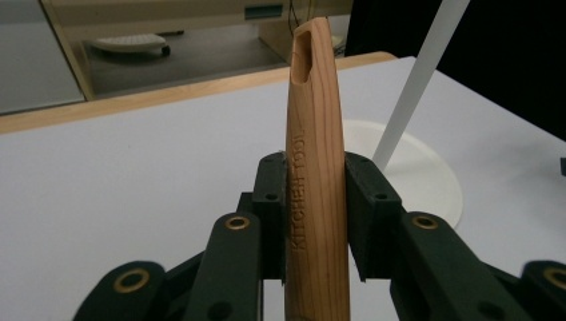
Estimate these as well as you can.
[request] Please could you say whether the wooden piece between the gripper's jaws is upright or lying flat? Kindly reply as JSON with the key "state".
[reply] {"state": "upright"}
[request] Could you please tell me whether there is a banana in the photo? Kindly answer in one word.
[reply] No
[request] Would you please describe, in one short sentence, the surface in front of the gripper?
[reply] It is a white tabletop with a light wooden edge.
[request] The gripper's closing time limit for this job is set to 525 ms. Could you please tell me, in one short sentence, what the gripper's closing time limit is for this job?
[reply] The gripper's closing time limit is 525 ms.
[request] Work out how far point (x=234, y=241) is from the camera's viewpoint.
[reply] Around 0.064 m.
